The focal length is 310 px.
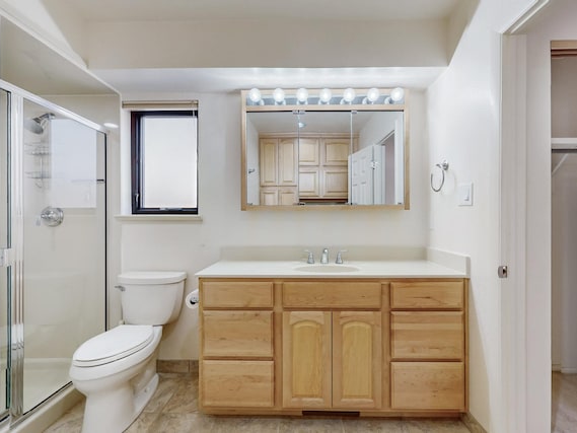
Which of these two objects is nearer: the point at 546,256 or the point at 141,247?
the point at 546,256

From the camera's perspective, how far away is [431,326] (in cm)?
167

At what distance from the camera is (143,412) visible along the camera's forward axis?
1.78 m

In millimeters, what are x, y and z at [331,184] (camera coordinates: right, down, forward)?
(293, -225, 2141)

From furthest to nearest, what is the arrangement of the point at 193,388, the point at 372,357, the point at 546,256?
the point at 193,388
the point at 372,357
the point at 546,256

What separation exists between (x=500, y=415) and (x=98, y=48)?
2.86 metres

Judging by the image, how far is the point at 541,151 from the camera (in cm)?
142

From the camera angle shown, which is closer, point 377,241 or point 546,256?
point 546,256

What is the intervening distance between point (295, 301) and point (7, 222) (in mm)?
1551

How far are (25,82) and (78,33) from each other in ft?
1.85

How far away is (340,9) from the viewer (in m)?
1.74

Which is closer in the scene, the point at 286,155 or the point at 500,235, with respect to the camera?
the point at 500,235

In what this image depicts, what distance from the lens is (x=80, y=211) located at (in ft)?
6.75

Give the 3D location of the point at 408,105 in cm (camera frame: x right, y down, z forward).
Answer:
(81, -75, 212)

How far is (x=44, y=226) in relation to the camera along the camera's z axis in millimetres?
1819

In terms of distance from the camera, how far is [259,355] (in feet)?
5.43

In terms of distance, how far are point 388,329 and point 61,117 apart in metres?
2.31

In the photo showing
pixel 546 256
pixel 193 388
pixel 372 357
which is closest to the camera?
pixel 546 256

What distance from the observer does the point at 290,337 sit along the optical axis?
5.46ft

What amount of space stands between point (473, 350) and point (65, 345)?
7.96 feet

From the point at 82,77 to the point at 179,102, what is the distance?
605mm

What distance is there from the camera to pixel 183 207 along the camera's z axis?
2.33m

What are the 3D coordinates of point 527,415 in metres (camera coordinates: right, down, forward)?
(1.07, 0.89, 1.42)
